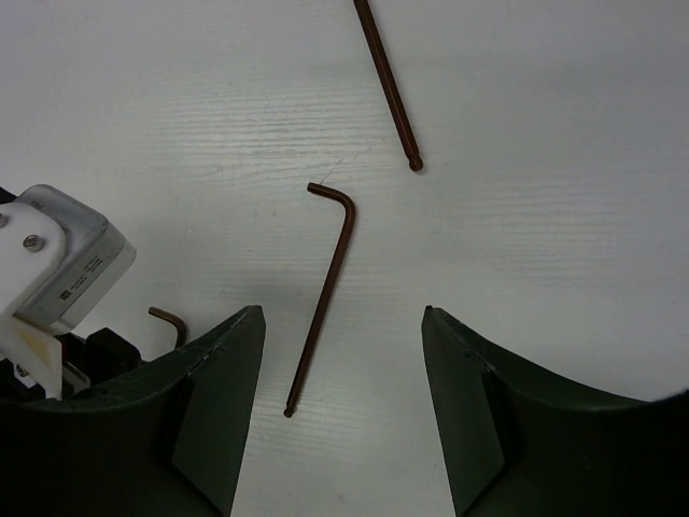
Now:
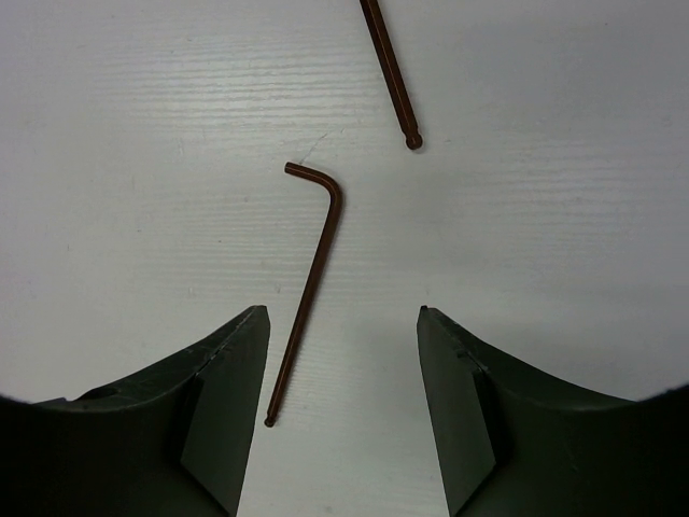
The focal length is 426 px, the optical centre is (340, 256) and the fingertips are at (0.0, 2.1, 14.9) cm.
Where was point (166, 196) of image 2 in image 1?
[205, 212]
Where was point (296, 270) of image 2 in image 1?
[315, 275]
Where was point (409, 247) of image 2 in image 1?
[414, 254]
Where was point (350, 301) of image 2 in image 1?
[362, 301]
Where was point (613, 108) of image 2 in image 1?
[582, 136]
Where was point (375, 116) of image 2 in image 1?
[383, 145]
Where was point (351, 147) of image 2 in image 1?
[363, 169]
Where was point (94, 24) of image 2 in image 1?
[153, 73]
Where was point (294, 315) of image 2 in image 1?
[312, 315]
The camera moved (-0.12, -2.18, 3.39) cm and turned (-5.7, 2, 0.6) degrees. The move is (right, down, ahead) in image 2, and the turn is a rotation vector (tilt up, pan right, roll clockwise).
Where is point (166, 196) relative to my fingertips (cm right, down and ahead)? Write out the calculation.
Same point in image 1: (205, 212)
Lens distortion: small
Corrected for the turn = (205, 212) rotated by (5.7, -2, -0.6) degrees = (186, 169)
Disparity in y = 169 - 196 = -27 px
Pixels from centre = 169 - 256 = -87 px
Depth = (focal length × move down - pixels from centre × move ahead) / disparity = (426 × (-2.18) - (-87) × 3.39) / (-27) = (-928.68 - (-294.93)) / (-27) = -633.75 / (-27) = 23.5 cm
Right of the camera = (x - centre x) × depth / focal length = (166 - 340) × 23.5 / 426 = -9.6 cm
Down from the camera = (y - centre y) × depth / focal length = (196 - 256) × 23.5 / 426 = -3.3 cm
From the fingertips = (right, down, depth) - fingertips = (-9.6, -3.3, 23.5) - (0.0, 2.1, 14.9) = (-9.6, -5.4, 8.6) cm
If I closed now, would that point be between the fingertips? no
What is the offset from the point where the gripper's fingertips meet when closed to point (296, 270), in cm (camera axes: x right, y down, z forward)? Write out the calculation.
Same point in image 1: (315, 275)
Lens distortion: small
Corrected for the turn = (315, 275) rotated by (5.7, -2, -0.6) degrees = (300, 233)
Disparity in y = 233 - 270 = -37 px
Pixels from centre = 233 - 256 = -23 px
Depth = (focal length × move down - pixels from centre × move ahead) / disparity = (426 × (-2.18) - (-23) × 3.39) / (-37) = (-928.68 - (-77.97)) / (-37) = -850.71 / (-37) = 23.0 cm
Right of the camera = (x - centre x) × depth / focal length = (296 - 340) × 23.0 / 426 = -2.4 cm
Down from the camera = (y - centre y) × depth / focal length = (270 - 256) × 23.0 / 426 = 0.8 cm
From the fingertips = (right, down, depth) - fingertips = (-2.4, 0.8, 23.0) - (0.0, 2.1, 14.9) = (-2.4, -1.3, 8.1) cm
If I closed now, would that point be between the fingertips? no
